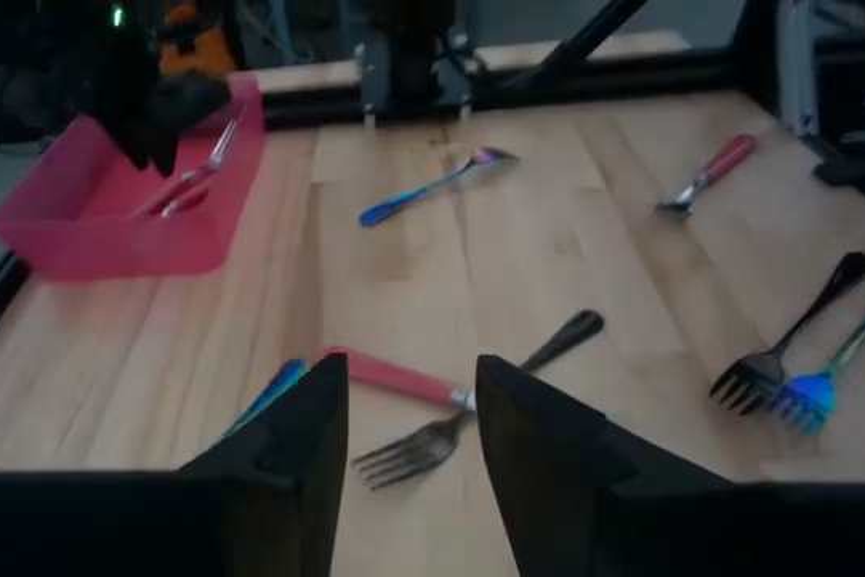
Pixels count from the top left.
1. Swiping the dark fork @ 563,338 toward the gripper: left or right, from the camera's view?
left
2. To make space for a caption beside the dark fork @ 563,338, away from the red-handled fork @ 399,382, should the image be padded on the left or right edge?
right
